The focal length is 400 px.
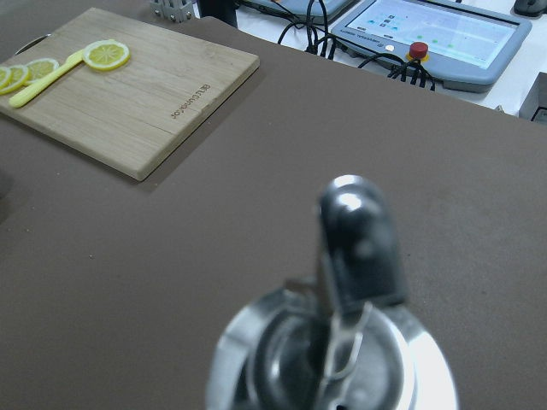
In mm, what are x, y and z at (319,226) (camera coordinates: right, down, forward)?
(42, 21, 368)

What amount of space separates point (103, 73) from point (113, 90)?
0.044m

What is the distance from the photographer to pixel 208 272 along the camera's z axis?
0.357 m

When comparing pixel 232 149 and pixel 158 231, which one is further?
pixel 232 149

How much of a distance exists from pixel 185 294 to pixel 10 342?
149 mm

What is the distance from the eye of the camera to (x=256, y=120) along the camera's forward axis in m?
0.479

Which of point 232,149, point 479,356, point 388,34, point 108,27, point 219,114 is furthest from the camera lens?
point 388,34

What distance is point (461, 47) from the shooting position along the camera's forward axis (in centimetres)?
66.1

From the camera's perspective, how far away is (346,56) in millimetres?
690

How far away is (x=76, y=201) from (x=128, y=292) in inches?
5.24

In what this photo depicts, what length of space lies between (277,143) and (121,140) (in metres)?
0.176

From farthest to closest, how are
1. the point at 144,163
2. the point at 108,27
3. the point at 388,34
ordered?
the point at 388,34, the point at 108,27, the point at 144,163

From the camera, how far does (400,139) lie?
1.453ft

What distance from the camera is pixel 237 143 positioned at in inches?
17.96

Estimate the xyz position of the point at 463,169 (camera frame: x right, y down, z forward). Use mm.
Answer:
(197, -36, 411)

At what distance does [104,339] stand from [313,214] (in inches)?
8.44

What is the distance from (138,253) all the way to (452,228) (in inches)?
11.64

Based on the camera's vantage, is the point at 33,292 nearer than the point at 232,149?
Yes

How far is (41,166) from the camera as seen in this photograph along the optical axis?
17.88 inches

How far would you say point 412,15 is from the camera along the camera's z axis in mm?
737

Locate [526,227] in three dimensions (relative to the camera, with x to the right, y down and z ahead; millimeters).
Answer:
(232, 22, 364)

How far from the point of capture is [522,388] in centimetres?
28.4

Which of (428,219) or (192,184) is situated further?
(192,184)
